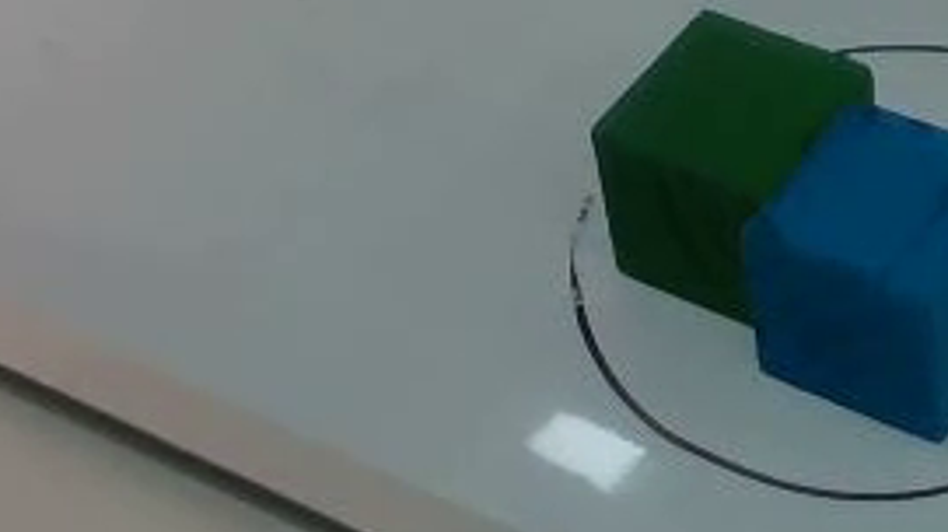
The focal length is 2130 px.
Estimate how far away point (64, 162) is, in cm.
58.6
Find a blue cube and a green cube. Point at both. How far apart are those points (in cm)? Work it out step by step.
Blue cube: pixel (890, 260), depth ≈ 46.3 cm
Green cube: pixel (711, 131), depth ≈ 49.6 cm
Offset across the image ≈ 5.2 cm
Depth offset = 49.6 - 46.3 = 3.3 cm
Straight-line distance = √(offset across the image² + depth offset²) = √(5.2² + 3.3²) = 6.2 cm
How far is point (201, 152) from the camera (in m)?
0.583
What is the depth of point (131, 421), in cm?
52.2
